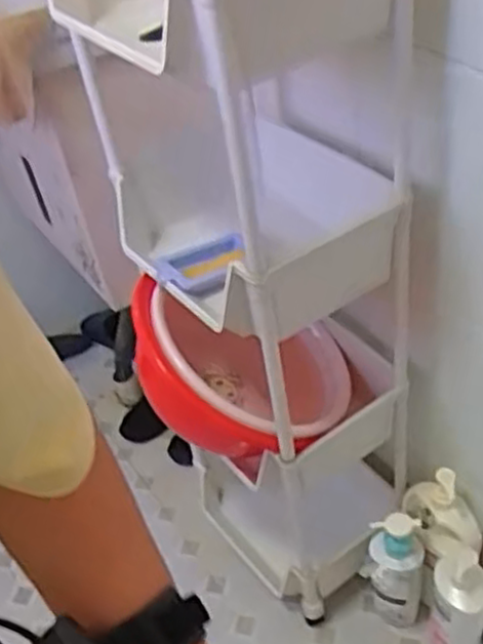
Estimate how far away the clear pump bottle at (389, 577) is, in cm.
115.0
